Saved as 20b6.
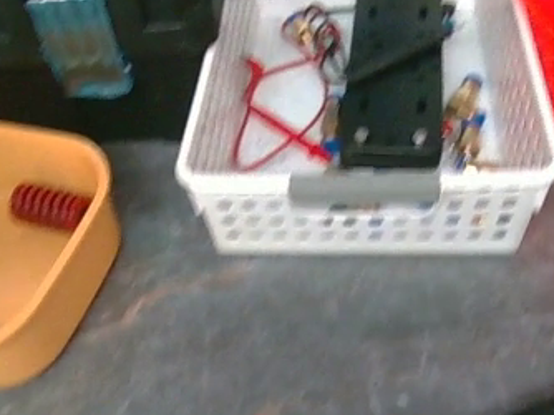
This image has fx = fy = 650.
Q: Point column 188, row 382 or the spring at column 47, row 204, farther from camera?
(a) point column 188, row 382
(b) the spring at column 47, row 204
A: b
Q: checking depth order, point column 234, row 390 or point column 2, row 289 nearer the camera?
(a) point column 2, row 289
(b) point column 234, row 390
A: b
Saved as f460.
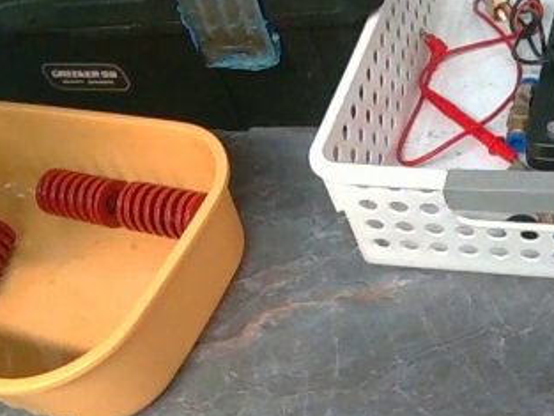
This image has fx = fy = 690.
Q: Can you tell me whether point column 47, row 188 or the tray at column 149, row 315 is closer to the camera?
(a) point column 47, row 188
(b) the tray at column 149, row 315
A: b
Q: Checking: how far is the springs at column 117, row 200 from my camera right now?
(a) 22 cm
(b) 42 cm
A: b
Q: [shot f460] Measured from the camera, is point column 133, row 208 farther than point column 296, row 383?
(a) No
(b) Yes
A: b
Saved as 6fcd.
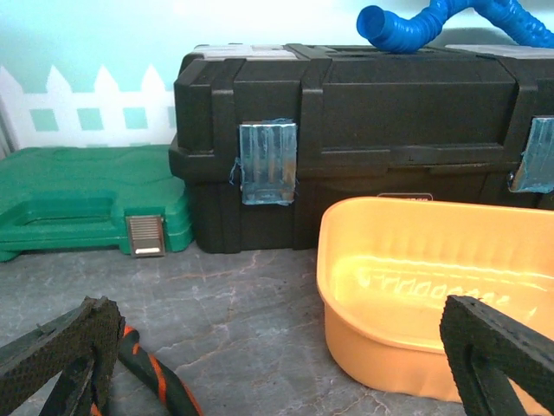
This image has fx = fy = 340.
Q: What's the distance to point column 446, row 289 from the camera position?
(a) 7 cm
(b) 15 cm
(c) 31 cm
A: c
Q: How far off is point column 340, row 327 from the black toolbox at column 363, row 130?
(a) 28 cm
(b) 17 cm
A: b
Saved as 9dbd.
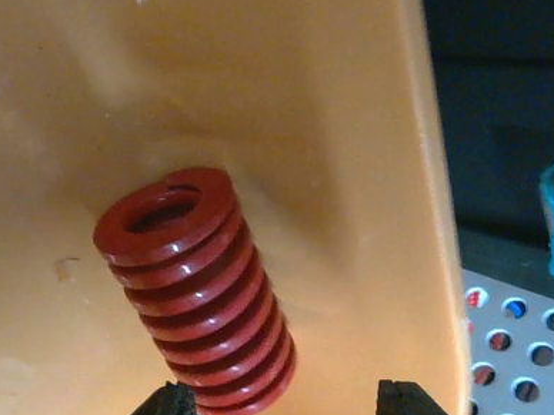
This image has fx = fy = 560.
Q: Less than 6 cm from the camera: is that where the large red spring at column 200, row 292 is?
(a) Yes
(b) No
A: b
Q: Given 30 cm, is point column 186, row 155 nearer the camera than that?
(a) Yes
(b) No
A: a
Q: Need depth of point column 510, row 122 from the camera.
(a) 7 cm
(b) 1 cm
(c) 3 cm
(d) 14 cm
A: d
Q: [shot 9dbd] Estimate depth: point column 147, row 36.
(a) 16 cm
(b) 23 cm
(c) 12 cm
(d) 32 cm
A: c
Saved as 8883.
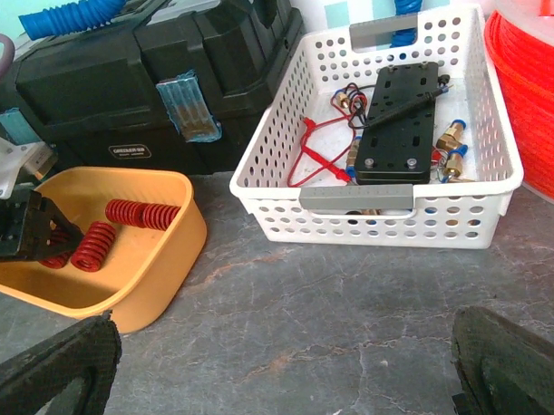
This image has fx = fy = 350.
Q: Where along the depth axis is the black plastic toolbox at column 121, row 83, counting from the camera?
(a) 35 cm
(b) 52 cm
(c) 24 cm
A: a
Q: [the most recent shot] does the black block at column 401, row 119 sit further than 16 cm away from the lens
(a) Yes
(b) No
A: a
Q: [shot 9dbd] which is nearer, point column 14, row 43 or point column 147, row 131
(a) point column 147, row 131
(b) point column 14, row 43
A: b
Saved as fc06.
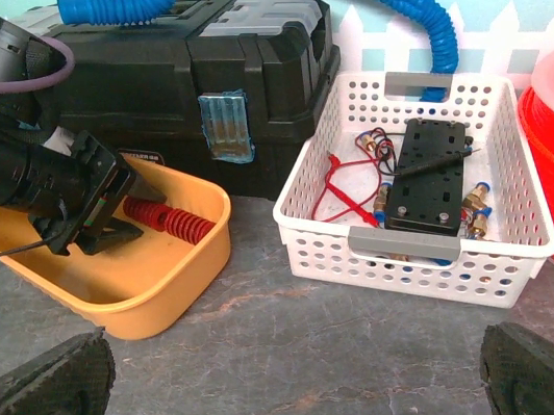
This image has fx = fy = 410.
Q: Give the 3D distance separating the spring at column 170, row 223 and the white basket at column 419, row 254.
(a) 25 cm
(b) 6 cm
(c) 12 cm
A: a
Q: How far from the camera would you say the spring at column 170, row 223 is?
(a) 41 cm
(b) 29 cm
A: a
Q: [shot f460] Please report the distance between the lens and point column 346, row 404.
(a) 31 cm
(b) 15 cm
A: a
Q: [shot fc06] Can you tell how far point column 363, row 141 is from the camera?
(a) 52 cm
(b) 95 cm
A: a
